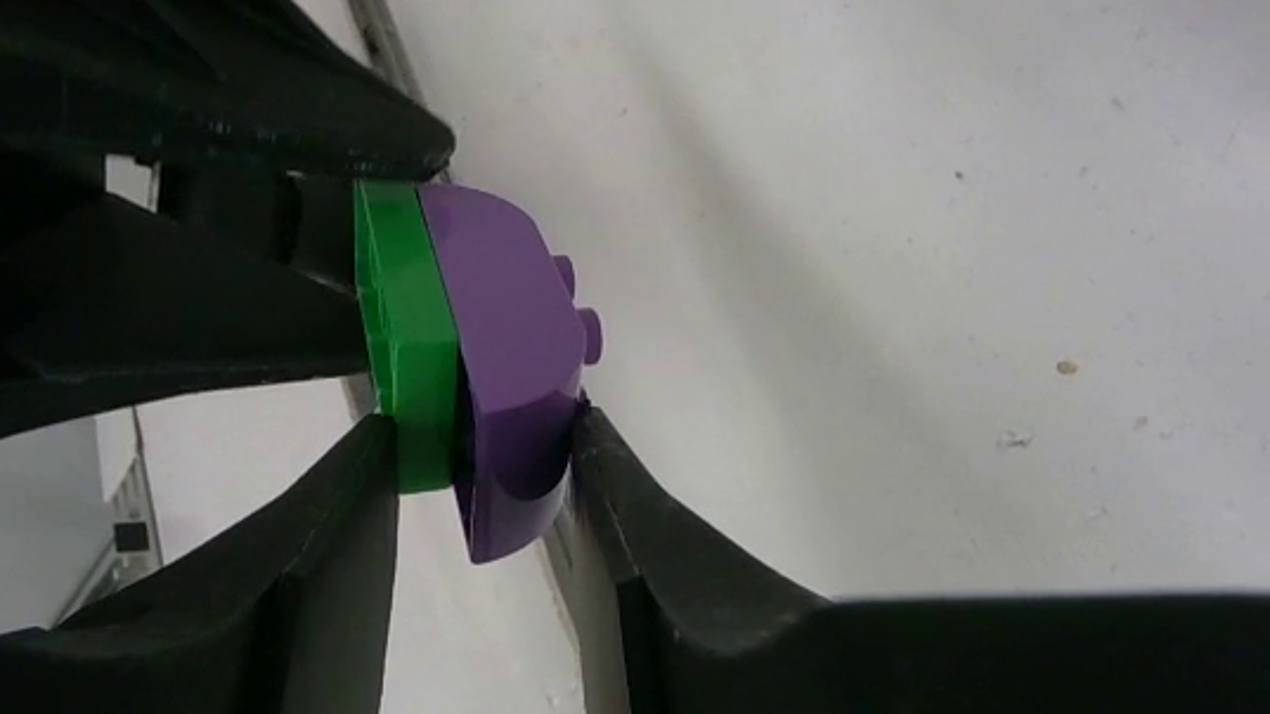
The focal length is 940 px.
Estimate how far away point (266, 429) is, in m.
0.697
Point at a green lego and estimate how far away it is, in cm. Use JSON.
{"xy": [407, 320], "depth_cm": 14.0}
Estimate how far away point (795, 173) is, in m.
0.356
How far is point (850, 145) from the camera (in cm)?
33.9
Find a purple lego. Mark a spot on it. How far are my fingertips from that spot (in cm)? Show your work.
Where the fingertips would meet: at (487, 430), depth ≈ 14.9 cm
Purple lego: at (528, 348), depth ≈ 13.6 cm
Ahead = object depth - fingertip depth = 13.6 - 14.9 = -1.3 cm
Right of the fingertips ≈ 0.6 cm
Down from the fingertips ≈ -1.3 cm
Total distance = sqrt(ahead^2 + right^2 + down^2) = sqrt((-1.3)^2 + 0.6^2 + (-1.3)^2) = 1.9 cm
